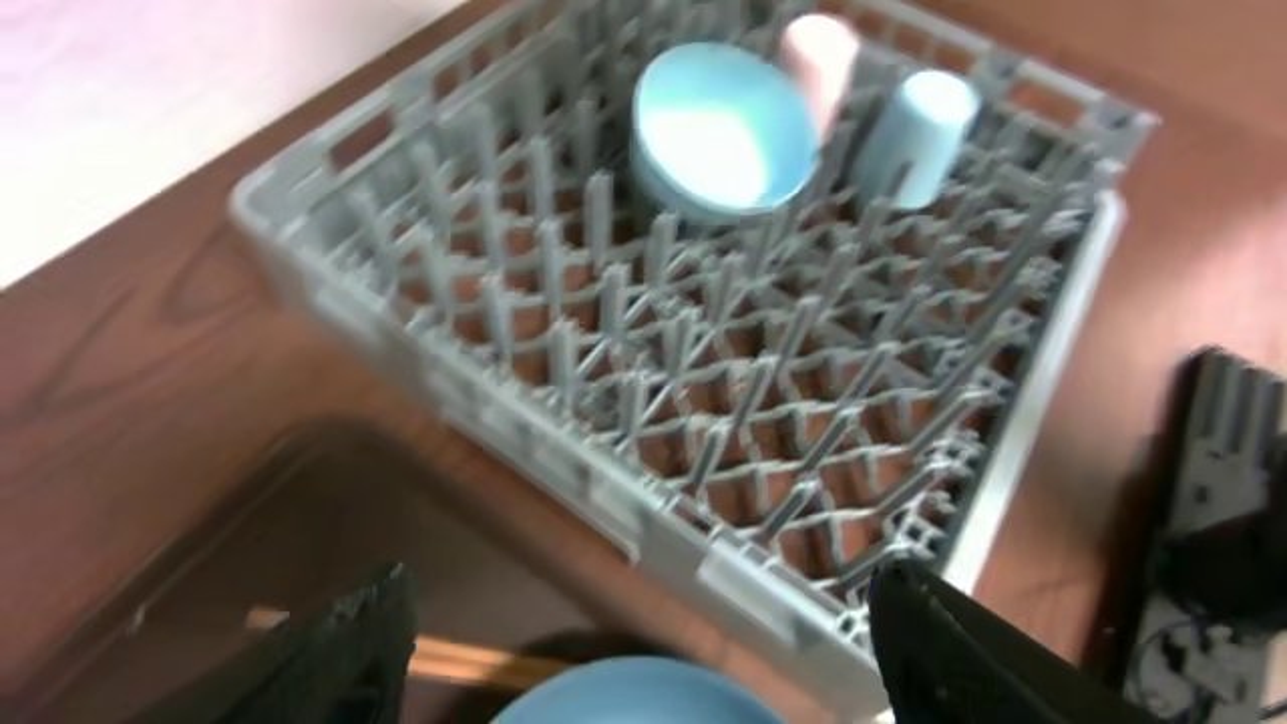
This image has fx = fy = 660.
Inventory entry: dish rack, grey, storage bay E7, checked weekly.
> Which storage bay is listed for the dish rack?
The dish rack is listed in storage bay E7.
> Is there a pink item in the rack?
Yes, there is a pale pink item in the rack.
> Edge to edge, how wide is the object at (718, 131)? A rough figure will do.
119 millimeters
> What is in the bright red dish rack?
The rack is grey, not red, and it holds a few light blue and pink items.
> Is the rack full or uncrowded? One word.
Uncrowded
